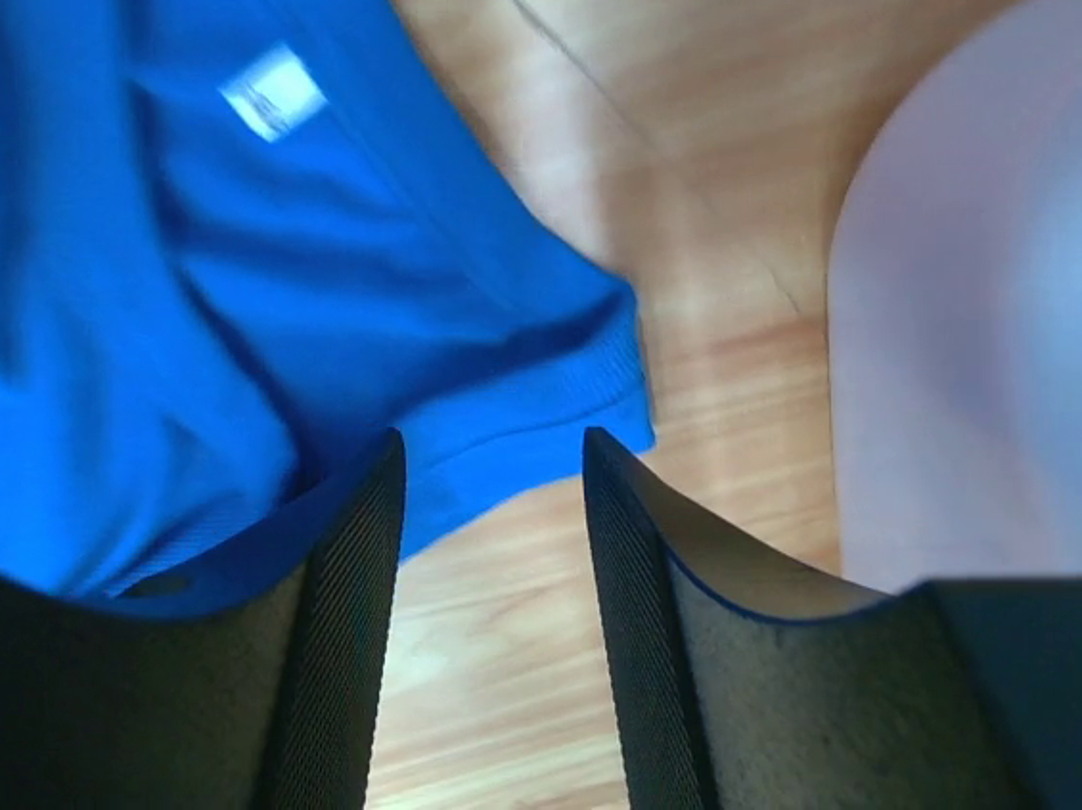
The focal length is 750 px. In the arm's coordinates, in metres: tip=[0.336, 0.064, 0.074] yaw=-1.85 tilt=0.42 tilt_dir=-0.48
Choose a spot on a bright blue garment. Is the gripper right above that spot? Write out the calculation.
Bright blue garment: at (165, 311)
Where the gripper would land: (479, 345)
Error right in the image ≈ -0.076 m
Error up in the image ≈ 0.015 m
Image right, in the arm's axes = (cos(yaw), sin(yaw)) = (cos(-1.85), sin(-1.85)) = (-0.276, -0.961)
Image up, in the arm's axes = (-sin(yaw), cos(yaw)) = (0.961, -0.276)
Move = error right × image right + error up × image up = -0.076 × (-0.276, -0.961) + 0.015 × (0.961, -0.276) = (0.035, 0.069) m
New position = tip + move = (0.336, 0.064) + (0.035, 0.069) = (0.371, 0.133) m
Length of the move = √(0.035² + 0.069²) = 0.077 m
Lined up (within 0.02 m)? 0.077 ≥ 0.02, so no
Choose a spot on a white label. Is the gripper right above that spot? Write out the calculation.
White label: at (274, 96)
Where the gripper would land: (479, 345)
Error right in the image ≈ -0.043 m
Error up in the image ≈ 0.063 m
Image right, in the arm's axes = (cos(yaw), sin(yaw)) = (cos(-1.85), sin(-1.85)) = (-0.276, -0.961)
Image up, in the arm's axes = (-sin(yaw), cos(yaw)) = (0.961, -0.276)
Move = error right × image right + error up × image up = -0.043 × (-0.276, -0.961) + 0.063 × (0.961, -0.276) = (0.072, 0.024) m
New position = tip + move = (0.336, 0.064) + (0.072, 0.024) = (0.408, 0.088) m
Length of the move = √(0.072² + 0.024²) = 0.076 m
Lined up (within 0.02 m)? 0.076 ≥ 0.02, so no
